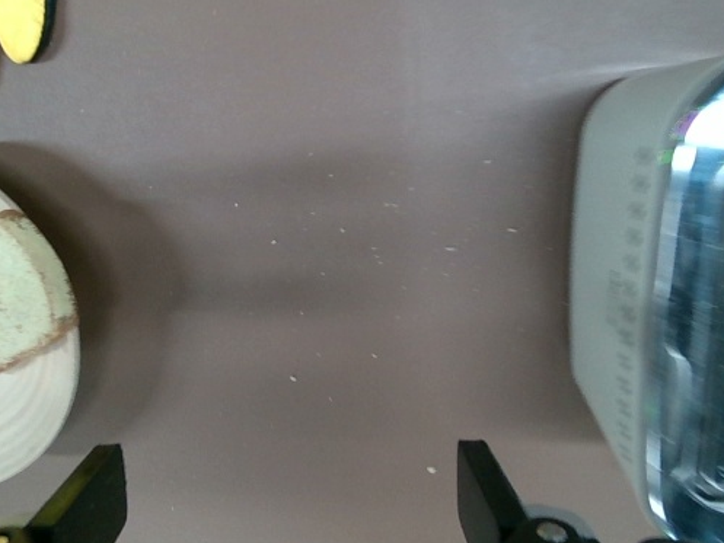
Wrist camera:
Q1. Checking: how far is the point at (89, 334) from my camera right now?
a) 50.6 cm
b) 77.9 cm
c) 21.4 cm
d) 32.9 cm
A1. a) 50.6 cm

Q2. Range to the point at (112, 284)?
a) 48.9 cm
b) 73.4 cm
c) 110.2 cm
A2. a) 48.9 cm

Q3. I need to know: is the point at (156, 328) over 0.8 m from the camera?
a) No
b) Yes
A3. a) No

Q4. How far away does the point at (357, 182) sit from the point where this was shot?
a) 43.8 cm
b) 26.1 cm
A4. a) 43.8 cm

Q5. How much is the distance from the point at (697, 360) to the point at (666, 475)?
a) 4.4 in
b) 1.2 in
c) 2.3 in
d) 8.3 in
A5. c) 2.3 in

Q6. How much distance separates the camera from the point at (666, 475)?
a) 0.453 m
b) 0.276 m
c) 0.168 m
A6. b) 0.276 m

